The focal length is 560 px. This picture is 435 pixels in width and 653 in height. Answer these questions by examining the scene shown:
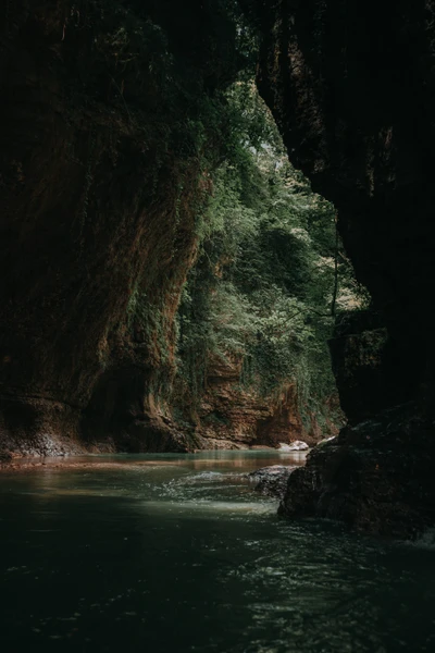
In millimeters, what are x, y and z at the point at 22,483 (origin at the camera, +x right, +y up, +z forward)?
(-2665, -2145, 7664)

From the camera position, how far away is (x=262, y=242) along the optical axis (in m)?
27.7

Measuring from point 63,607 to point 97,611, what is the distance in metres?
0.17

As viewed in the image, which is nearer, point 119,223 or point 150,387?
point 119,223

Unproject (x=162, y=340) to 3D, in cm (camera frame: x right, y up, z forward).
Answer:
(-171, -42, 1745)

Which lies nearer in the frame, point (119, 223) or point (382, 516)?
point (382, 516)

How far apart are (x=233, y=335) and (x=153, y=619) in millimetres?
21289

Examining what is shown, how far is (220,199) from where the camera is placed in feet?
52.1

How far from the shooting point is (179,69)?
10781 mm

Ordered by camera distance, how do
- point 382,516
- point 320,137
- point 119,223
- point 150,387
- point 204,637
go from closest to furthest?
point 204,637 < point 382,516 < point 320,137 < point 119,223 < point 150,387

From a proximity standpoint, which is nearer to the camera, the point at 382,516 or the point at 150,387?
the point at 382,516

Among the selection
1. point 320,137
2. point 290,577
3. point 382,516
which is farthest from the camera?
point 320,137

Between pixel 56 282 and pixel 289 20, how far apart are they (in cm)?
810

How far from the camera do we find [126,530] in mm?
4551

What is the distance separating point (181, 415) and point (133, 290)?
31.4 feet

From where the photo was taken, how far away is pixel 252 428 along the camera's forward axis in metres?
25.9

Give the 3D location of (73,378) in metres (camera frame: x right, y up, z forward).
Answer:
(-3.79, -1.36, 14.77)

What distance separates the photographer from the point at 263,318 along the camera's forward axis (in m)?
24.7

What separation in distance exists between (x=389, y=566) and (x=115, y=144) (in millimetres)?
9236

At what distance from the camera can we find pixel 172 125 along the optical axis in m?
11.3

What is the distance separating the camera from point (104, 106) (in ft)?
33.3

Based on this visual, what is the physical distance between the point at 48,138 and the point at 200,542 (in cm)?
774

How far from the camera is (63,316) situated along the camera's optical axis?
13.1 meters
